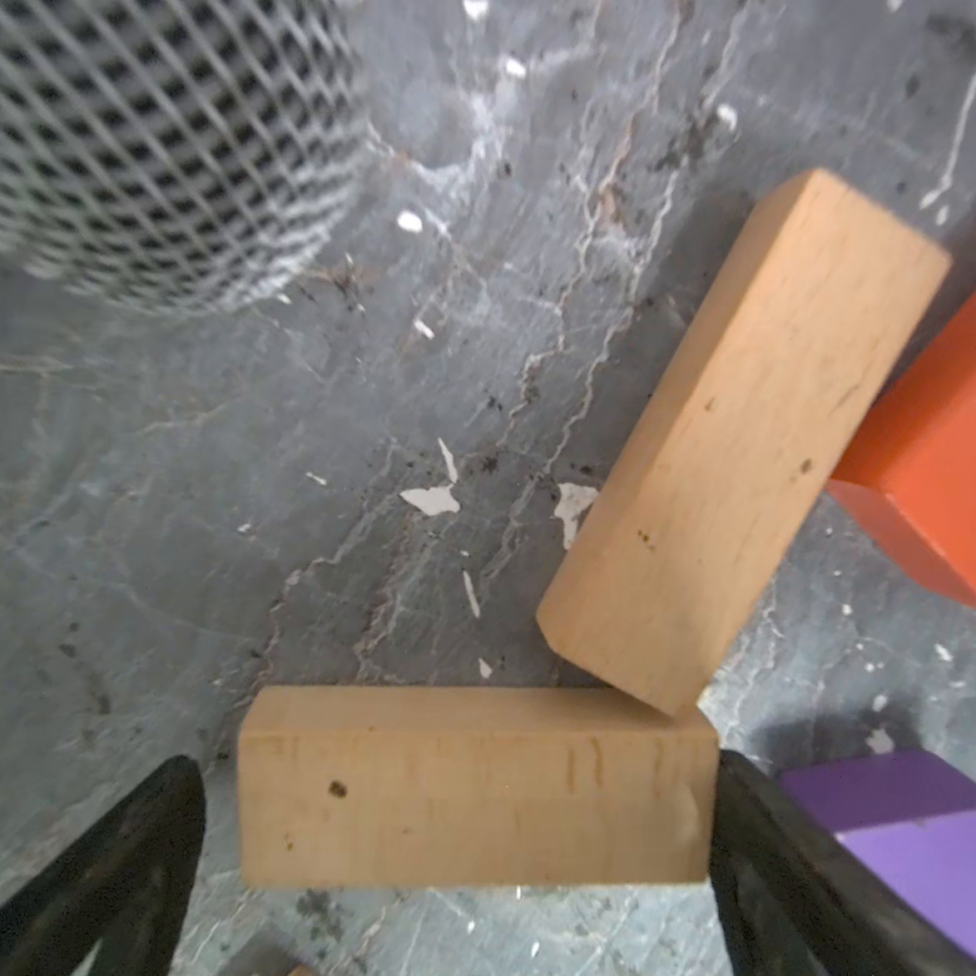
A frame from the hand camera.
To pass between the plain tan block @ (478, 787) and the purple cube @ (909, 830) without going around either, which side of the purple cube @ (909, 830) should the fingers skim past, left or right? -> left
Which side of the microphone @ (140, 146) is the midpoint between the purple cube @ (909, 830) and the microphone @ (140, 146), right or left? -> right
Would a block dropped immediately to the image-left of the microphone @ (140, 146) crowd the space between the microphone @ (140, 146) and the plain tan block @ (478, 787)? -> no
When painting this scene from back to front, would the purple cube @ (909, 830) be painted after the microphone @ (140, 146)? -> no
